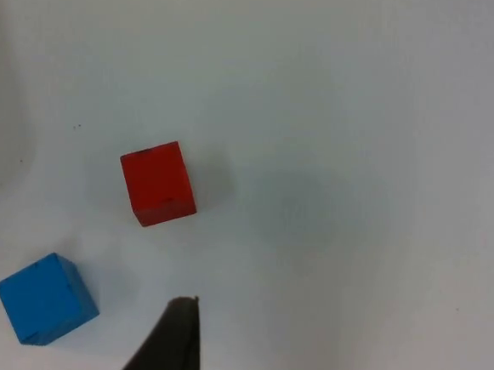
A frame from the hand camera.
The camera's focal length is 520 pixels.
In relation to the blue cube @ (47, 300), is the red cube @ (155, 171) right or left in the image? right
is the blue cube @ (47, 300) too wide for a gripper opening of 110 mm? no
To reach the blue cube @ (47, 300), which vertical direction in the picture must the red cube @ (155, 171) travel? down
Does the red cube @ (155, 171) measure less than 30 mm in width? no
